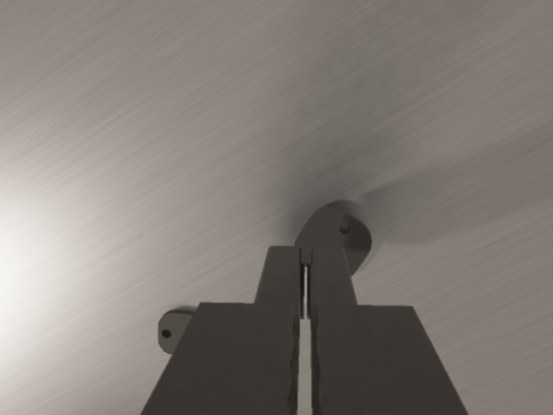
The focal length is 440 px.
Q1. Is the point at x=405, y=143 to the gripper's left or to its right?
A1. Right.

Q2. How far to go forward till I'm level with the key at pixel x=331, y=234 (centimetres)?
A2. Approximately 1.7 cm.

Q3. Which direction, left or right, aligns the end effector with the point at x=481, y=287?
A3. Right.

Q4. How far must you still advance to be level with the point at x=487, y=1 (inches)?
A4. Approximately 0.7 in.

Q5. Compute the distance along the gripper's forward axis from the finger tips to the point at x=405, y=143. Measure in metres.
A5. Approximately 0.019 m.

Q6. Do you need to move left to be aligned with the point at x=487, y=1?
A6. No.

